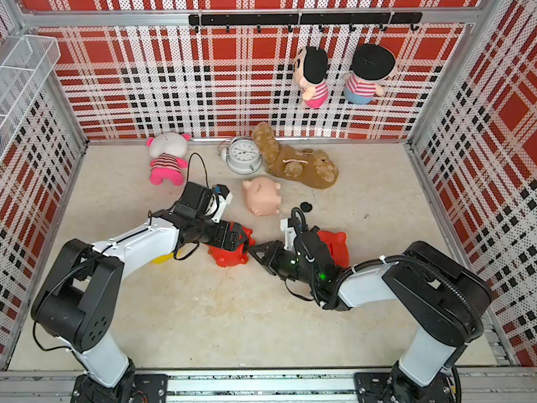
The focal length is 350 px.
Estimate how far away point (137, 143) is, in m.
1.28
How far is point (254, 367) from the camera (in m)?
0.78
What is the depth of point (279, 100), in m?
1.18
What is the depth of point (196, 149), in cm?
121.1
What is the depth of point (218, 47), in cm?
100.5
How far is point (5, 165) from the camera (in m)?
0.87
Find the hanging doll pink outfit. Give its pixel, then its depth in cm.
(312, 64), 95.4 cm
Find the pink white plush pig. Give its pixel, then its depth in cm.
(167, 164), 108.0 cm
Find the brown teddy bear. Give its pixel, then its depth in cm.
(309, 167), 104.1 cm
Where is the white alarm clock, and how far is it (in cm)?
(241, 155), 114.2 cm
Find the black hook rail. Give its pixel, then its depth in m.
(379, 20), 0.905 m
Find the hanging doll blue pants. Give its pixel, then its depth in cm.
(371, 63), 94.0 cm
